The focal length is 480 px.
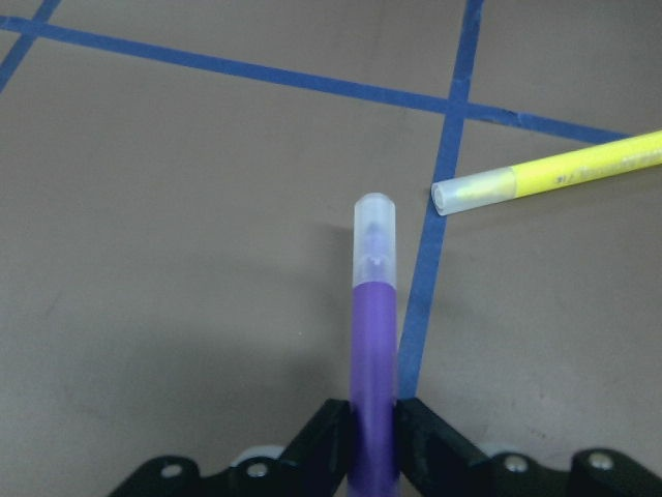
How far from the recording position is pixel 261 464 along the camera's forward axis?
4.29 inches

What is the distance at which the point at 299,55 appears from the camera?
0.863ft

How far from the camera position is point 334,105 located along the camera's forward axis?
24.9 cm

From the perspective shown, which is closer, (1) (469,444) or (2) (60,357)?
(1) (469,444)

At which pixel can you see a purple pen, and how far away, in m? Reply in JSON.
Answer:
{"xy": [373, 342], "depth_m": 0.157}

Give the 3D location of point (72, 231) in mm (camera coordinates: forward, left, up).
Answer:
(221, 120, 9)

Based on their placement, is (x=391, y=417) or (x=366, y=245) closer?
(x=391, y=417)

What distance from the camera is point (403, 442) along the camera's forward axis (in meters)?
0.125

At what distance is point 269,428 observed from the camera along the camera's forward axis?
0.616ft

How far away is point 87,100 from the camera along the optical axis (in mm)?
251

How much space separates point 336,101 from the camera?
0.821ft

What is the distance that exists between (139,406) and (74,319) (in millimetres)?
48

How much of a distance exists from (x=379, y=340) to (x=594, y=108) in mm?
183

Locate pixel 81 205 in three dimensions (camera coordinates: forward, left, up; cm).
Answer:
(22.6, 11.9, 2.1)

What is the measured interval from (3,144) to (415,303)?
8.56 inches

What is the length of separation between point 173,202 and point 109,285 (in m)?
0.047

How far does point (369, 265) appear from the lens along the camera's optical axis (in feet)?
0.571
